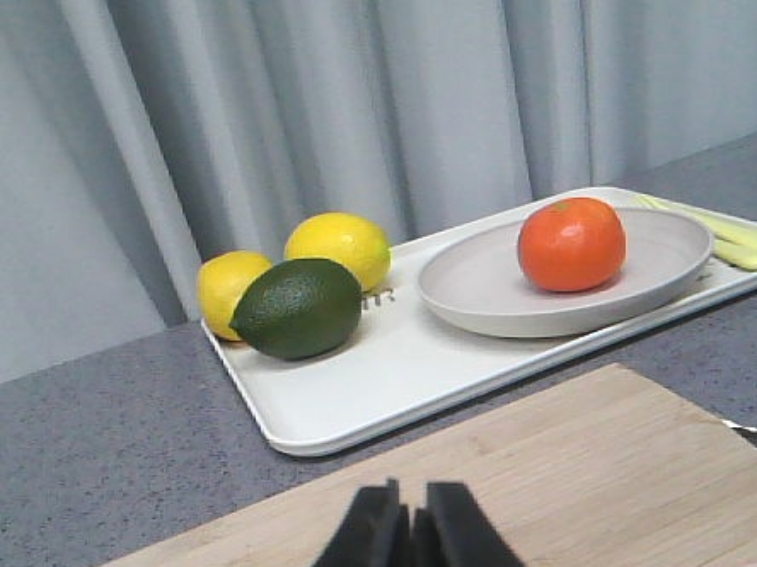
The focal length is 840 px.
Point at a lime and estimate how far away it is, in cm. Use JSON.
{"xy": [297, 312], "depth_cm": 53.4}
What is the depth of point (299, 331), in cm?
53.6
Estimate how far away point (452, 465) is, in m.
0.39
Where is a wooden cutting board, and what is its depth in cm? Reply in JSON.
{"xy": [623, 492], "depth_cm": 35.2}
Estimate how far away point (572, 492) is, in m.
0.36
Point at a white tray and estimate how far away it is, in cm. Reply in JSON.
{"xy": [406, 365], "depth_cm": 53.3}
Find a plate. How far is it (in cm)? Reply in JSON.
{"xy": [474, 286], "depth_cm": 63.2}
